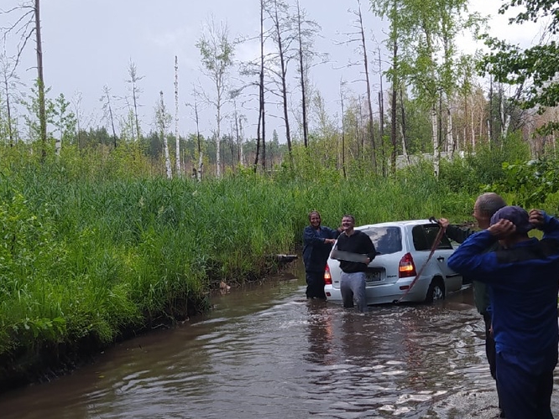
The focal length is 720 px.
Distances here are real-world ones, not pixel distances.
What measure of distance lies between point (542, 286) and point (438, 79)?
27263 mm

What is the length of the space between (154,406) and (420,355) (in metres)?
3.46

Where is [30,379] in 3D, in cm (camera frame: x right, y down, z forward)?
(-305, 210, 907)

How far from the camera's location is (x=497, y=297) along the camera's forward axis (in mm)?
5004

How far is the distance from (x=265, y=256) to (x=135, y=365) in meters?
8.96

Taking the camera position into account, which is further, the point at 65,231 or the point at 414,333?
the point at 65,231

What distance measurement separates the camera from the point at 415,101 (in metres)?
31.7

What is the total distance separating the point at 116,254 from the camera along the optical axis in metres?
12.5

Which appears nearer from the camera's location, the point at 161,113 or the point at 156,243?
the point at 156,243

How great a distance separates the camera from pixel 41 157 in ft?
69.1

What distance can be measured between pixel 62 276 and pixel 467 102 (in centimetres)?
5522

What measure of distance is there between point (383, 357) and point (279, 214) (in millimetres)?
11227

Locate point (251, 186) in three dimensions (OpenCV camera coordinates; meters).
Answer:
(-0.85, -0.70, 22.55)

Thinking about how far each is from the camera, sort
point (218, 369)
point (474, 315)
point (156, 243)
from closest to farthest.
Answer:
point (218, 369)
point (474, 315)
point (156, 243)

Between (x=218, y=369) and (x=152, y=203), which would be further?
(x=152, y=203)

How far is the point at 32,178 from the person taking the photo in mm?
15360

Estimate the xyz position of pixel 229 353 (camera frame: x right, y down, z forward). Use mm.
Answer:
(-695, 2032, 10217)

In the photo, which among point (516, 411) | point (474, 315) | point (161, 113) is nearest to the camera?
point (516, 411)

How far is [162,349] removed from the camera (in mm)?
10723

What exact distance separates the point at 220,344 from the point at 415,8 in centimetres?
2403

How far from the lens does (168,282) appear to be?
12902mm

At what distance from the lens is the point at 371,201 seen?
23.8m

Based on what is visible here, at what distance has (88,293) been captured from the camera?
10.5m
